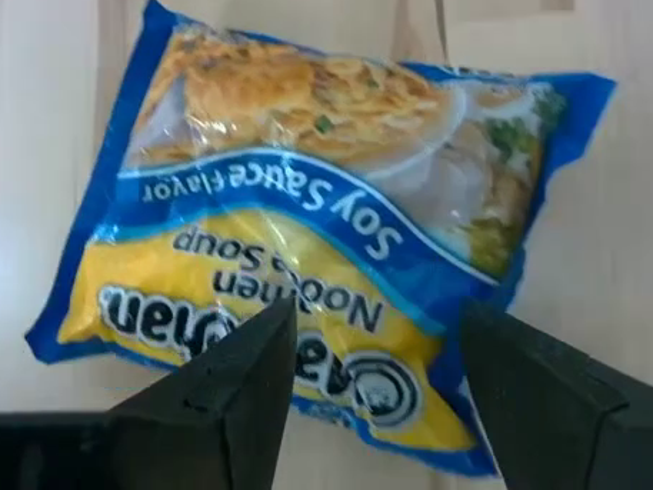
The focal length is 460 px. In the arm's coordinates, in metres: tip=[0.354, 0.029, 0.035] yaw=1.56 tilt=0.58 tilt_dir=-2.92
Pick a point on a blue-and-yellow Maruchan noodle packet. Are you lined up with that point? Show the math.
Blue-and-yellow Maruchan noodle packet: pixel (315, 176)
Where the gripper would land: (381, 319)
Offset right in the image ≈ -0.015 m
Offset up in the image ≈ 0.036 m
Image right, in the arm's axes = (cos(yaw), sin(yaw)) = (cos(1.56), sin(1.56)) = (0.011, 1.000)
Image up, in the arm's axes = (-sin(yaw), cos(yaw)) = (-1.000, 0.011)
Move = offset right × image right + offset up × image up = -0.015 × (0.011, 1.000) + 0.036 × (-1.000, 0.011) = (-0.036, -0.015) m
Goal = tip + move = (0.354, 0.029) + (-0.036, -0.015) = (0.318, 0.014) m
Distance to move = √((-0.036)² + (-0.015)²) = 0.039 m
Lined up (within 0.02 m)? 0.039 ≥ 0.02, so no
